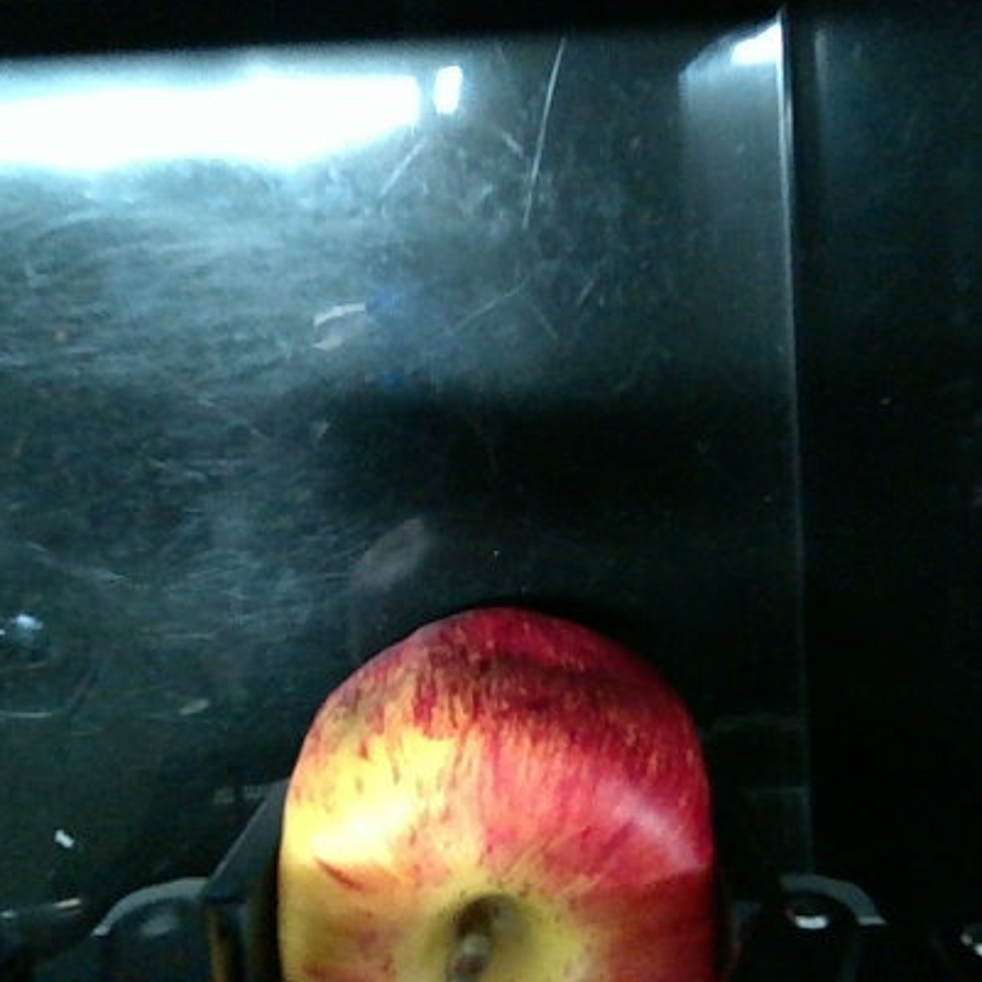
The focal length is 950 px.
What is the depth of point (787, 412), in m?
0.184
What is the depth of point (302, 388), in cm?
17.1
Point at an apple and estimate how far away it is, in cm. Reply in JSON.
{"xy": [498, 846], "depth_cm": 12.1}
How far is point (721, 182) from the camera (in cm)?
17.4
